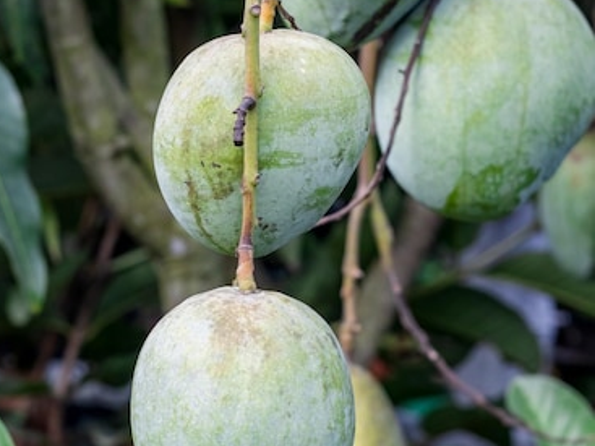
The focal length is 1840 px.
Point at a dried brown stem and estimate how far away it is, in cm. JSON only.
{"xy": [357, 224], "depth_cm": 70.9}
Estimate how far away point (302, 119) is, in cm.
52.6
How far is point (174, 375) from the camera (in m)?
0.511
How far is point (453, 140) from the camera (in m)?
0.625
